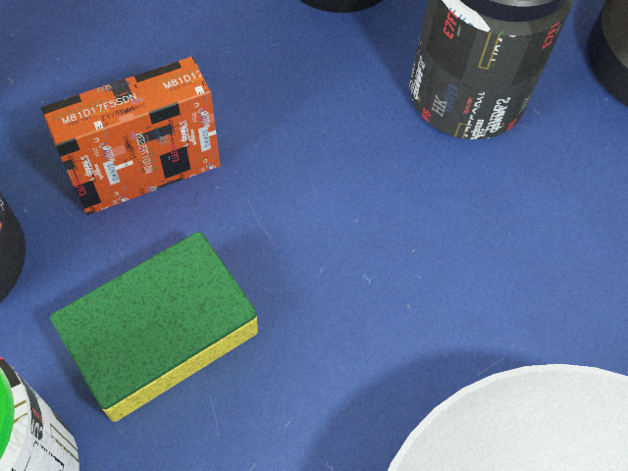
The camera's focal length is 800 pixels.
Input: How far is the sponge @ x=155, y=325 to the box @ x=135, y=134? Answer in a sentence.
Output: A string stretched from the sponge @ x=155, y=325 to the box @ x=135, y=134 would measure 0.102 metres.
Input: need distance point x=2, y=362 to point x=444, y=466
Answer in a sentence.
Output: The Euclidean distance from point x=2, y=362 to point x=444, y=466 measures 0.207 metres.
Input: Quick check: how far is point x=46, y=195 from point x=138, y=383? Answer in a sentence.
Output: A straight line from point x=46, y=195 to point x=138, y=383 would be 0.145 metres long.
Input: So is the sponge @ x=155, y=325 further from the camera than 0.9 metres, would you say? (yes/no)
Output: no
